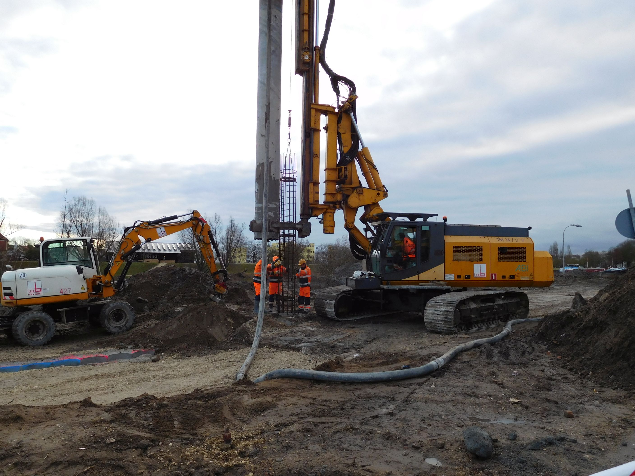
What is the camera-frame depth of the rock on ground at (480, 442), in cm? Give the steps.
Edges: (478, 426), (478, 457)
Real size across the line of sight ~ 26.4 cm
Size in the image = 457 - 426 = 31 px
Focal length ~ 460 px
Distance = focal length * real size / size in the image = 460 * 26.4 / 31 = 391.7 cm
